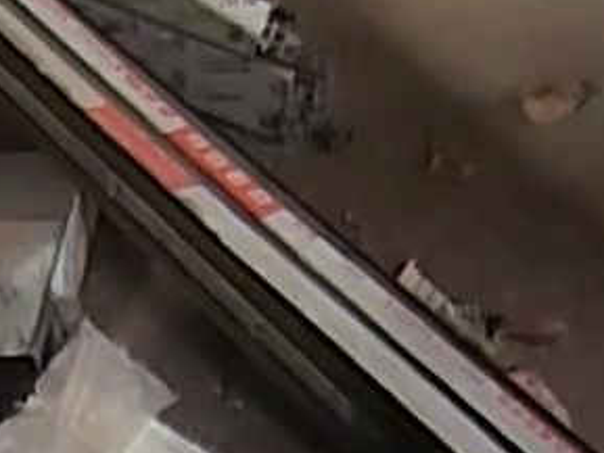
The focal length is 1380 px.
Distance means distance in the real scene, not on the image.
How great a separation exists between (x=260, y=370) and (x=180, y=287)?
109mm

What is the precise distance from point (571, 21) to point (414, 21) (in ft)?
0.541

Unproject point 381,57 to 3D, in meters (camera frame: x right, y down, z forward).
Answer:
(0.077, -0.164, 1.331)

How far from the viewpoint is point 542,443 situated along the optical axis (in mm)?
855

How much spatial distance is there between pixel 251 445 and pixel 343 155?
312 mm

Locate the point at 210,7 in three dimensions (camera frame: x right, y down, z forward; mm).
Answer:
(-84, -204, 1289)

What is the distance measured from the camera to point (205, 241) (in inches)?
41.17

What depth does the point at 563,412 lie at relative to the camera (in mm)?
964

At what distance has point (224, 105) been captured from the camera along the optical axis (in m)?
1.245

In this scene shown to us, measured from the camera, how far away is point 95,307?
43.38 inches

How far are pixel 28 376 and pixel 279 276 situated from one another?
0.645 feet

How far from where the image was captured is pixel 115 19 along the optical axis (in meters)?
1.320

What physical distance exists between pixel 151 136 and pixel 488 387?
0.356m

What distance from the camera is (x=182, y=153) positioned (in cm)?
107.9

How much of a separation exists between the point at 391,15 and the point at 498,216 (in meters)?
0.364

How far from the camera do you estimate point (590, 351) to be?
100.0cm

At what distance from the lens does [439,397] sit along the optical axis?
88.6 cm

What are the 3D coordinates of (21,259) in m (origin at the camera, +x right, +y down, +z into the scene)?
(-0.212, 0.025, 1.076)
